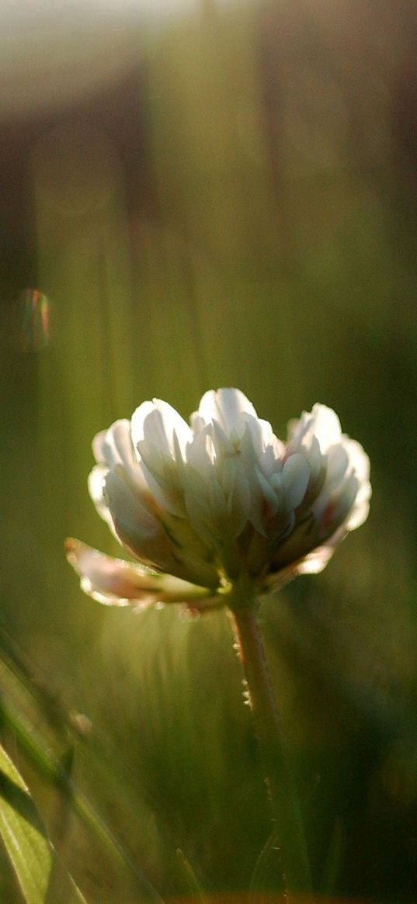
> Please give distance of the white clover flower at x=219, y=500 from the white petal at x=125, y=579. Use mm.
13 millimeters
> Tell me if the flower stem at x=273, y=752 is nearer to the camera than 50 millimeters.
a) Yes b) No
b)
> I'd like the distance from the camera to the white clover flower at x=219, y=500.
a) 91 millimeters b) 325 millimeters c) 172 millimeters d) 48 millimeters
a)
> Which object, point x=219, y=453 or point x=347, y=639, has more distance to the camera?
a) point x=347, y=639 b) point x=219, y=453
a)
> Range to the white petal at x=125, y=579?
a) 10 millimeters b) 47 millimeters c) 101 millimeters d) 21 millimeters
c)
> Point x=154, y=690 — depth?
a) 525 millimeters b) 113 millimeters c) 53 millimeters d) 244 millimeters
b)
